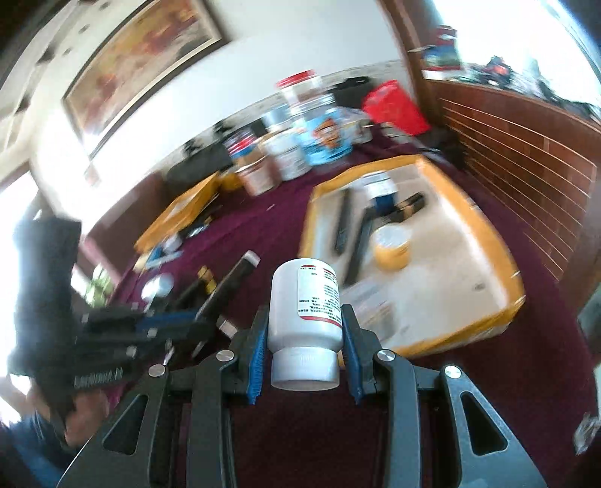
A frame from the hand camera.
Prompt: Find the depth of point (204, 208). I need it in cm.
Response: 61.8

Prompt: is point (397, 335) behind point (431, 256) depth-wise
Yes or no?
Response: No.

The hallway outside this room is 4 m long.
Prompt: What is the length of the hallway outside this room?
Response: 4 m

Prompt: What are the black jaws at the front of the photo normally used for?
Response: Gripping and holding objects

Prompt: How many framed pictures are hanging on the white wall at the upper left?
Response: There is one framed picture on the wall.

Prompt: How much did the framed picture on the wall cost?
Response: The photo can't tell us what the framed picture cost.

Prompt: If you measured from the camera, would point (209, 165) or point (195, 305) be closer?
Response: point (195, 305)

Prompt: Tell me the distance from the viewpoint to the white bottle at (304, 319). I need it in cm.
Response: 9.2

